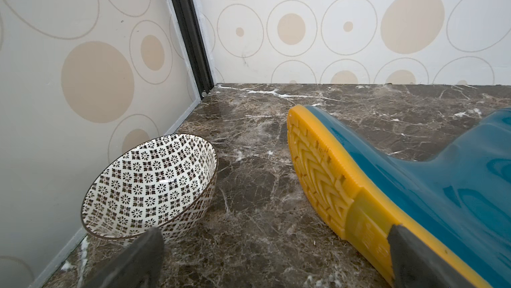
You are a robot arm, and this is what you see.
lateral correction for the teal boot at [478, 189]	right
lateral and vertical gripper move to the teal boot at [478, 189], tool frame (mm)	right: 164, then down: 47
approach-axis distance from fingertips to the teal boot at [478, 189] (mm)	74
